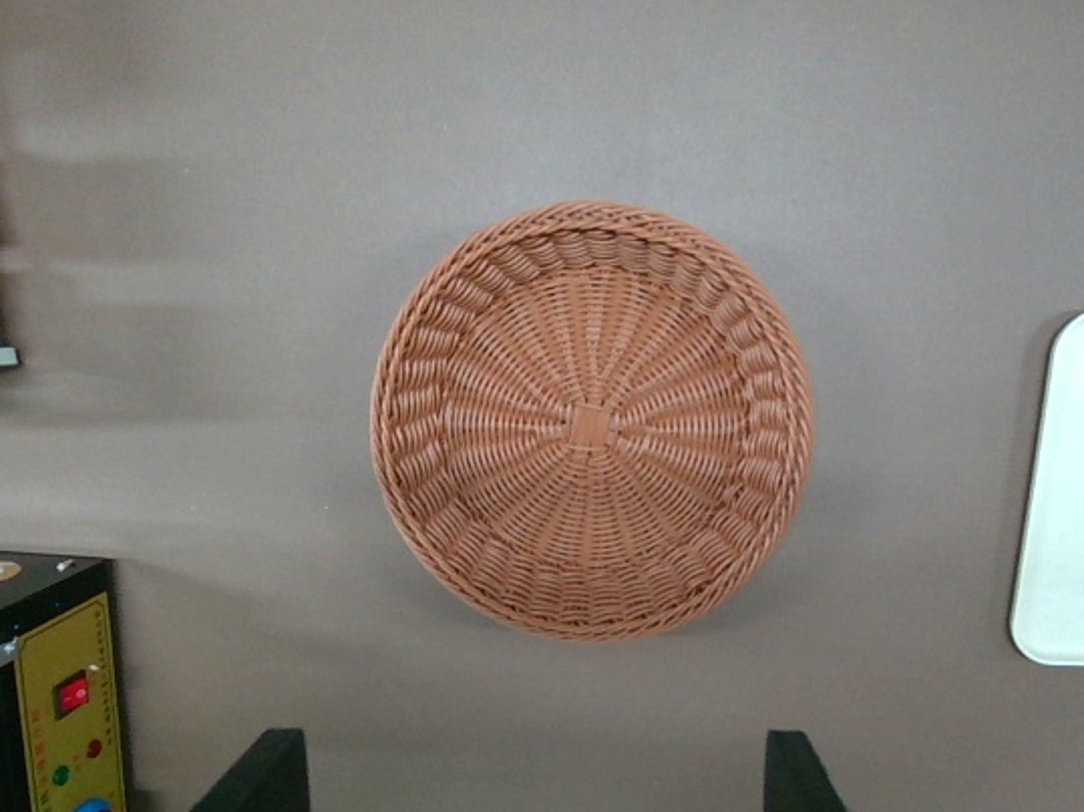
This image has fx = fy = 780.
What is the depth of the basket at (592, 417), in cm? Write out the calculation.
Actual span ≈ 29.0 cm
Edges: (373, 422), (811, 422)
Apparent span = 811 - 373 = 438 px
Distance = focal length * actual span / apparent span = 780 * 29.0 / 438 = 51.6 cm
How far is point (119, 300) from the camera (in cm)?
56.4
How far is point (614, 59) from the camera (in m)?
0.518
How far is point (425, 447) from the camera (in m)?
0.556
